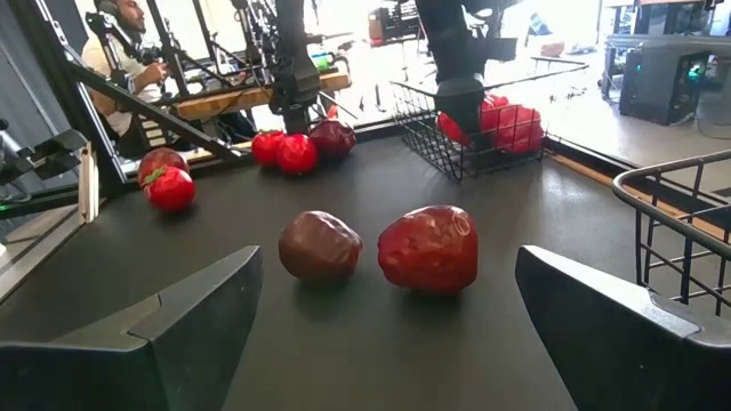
The depth at the point at <621, 107> is 3.451 metres.
The vector from the point at <619, 64> to the point at <312, 301> has a length of 4.235 metres.
The z-distance from the camera to the point at <312, 301> is 0.347 metres.
Along the camera's viewing axis, the point at <594, 375> is 0.077 metres out.
How much farther the point at <83, 238> is than the point at <500, 223> from the camera: 0.155 metres.
In the real scene, the point at <500, 223> and the point at <83, 238> are separated by 0.608 metres, point to point.
The direct distance between the point at <96, 136> and the point at <621, 107> works out to 4.104 metres.
Looking at the point at <96, 136> and the point at <619, 64>, the camera sits closer to the point at <96, 136>.
